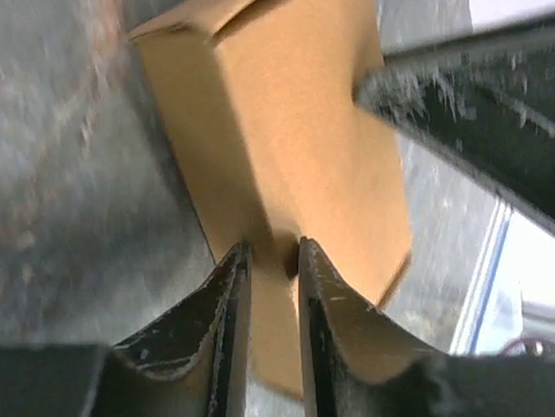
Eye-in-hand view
[request] how much deeper in the frame is the point at x=512, y=279 than the point at x=299, y=183
Answer in a sentence.
[reply] It's 46.7 cm farther away.
[request] Please tell me the depth of the point at x=398, y=69 as seen from the camera. Tell me briefly.
[reply] 15.4 cm, roughly.
[request] Relative to the camera, is the point at x=214, y=170 farther off than the point at x=191, y=269?
[reply] No.
[request] What distance separates the point at x=480, y=210 from the camera? Tell me briefly.
[reply] Maybe 45.6 cm.
[request] Depth of the point at x=434, y=81 from the viewer? Tell me briefly.
[reply] Close to 15.3 cm.
